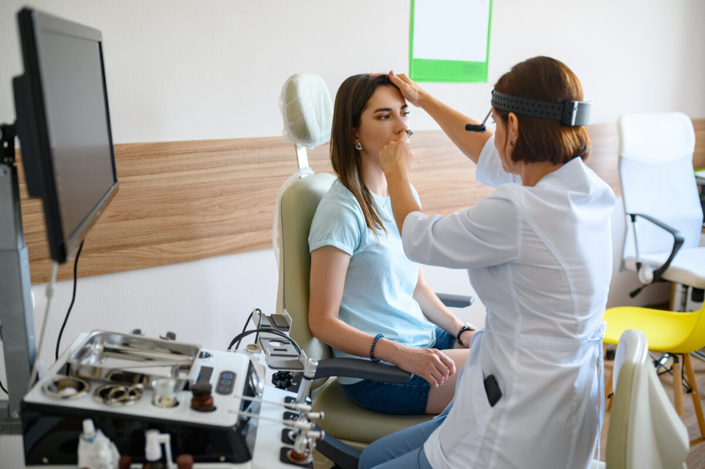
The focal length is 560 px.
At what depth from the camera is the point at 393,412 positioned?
1.42 metres

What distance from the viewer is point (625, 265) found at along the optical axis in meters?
2.79

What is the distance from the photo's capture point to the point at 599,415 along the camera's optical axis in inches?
44.4

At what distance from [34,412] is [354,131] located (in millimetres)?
1022

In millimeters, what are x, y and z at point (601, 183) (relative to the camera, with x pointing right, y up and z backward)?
(483, 99, -1078)

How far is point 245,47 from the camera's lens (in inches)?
70.6

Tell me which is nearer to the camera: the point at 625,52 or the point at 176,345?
the point at 176,345

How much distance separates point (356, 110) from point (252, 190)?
57 cm

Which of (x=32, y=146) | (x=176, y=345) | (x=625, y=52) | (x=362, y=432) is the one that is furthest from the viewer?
(x=625, y=52)

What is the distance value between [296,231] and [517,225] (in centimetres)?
63

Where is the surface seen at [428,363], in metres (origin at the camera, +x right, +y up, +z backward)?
(0.18, -0.31, -1.33)

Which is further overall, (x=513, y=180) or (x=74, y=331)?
(x=74, y=331)

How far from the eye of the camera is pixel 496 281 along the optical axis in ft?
3.46

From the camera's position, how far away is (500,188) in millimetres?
1017

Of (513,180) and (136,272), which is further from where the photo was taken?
(136,272)

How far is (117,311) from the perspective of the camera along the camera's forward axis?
1.71m

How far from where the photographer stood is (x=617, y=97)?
294 centimetres

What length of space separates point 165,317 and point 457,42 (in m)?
1.57

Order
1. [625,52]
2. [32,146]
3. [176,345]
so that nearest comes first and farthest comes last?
[32,146] → [176,345] → [625,52]

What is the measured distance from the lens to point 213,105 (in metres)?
1.77

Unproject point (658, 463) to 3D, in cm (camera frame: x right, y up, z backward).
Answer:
(53, -40, -97)

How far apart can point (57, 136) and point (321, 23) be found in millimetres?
1396

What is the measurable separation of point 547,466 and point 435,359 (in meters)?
0.37
